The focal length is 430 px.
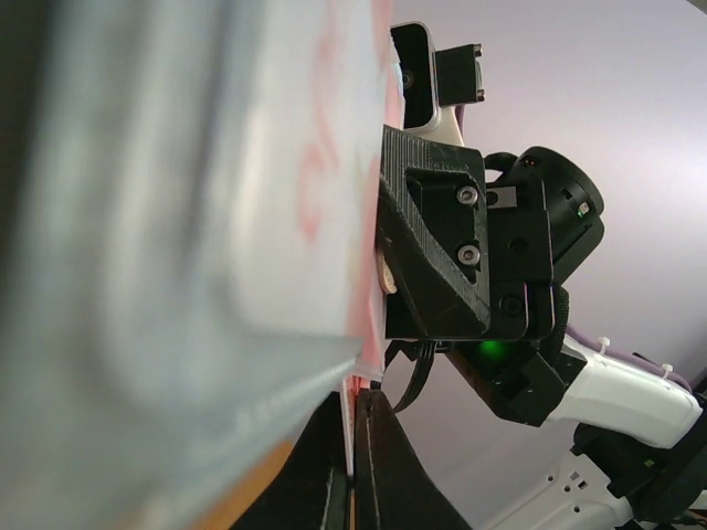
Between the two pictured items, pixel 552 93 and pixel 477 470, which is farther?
pixel 477 470

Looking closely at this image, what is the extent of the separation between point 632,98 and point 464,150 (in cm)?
63.9

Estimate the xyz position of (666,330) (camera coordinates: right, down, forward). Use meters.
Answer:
(0.495, 0.108, 0.669)

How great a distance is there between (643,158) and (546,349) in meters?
0.537

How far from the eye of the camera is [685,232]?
0.642m

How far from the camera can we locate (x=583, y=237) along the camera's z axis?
0.776 feet

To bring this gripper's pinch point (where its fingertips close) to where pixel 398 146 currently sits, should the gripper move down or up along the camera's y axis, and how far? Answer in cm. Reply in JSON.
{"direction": "up", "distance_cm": 6.1}

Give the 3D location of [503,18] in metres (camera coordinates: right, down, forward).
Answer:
(0.217, -0.345, 0.607)

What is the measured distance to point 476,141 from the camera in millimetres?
638

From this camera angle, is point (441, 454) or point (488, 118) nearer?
point (488, 118)

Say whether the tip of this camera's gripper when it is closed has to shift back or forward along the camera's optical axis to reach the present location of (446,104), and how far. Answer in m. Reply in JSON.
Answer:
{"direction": "forward", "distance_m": 0.081}

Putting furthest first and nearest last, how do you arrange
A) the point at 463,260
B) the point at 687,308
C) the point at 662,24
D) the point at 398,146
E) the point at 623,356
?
the point at 687,308 > the point at 662,24 > the point at 623,356 > the point at 463,260 > the point at 398,146

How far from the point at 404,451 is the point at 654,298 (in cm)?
75.3

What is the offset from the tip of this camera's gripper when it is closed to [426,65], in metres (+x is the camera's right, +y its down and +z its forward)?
(0.030, -0.112, 0.076)

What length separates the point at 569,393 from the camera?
0.931ft

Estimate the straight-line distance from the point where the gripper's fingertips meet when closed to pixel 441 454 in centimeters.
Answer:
70.6

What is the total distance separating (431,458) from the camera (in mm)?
724

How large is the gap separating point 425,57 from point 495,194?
6.1 cm

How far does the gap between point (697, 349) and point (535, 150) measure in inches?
25.59

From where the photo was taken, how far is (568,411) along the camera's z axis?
29.3cm

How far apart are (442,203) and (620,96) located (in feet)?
2.092

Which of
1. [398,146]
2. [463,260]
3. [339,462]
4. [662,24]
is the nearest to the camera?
[339,462]

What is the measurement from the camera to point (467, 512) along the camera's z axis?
2.405 ft

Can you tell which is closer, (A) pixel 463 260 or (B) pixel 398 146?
(B) pixel 398 146

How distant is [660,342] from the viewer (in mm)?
673

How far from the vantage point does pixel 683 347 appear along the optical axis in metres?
0.672

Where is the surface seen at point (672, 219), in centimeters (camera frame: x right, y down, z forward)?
(48.2, -6.4, 64.0)
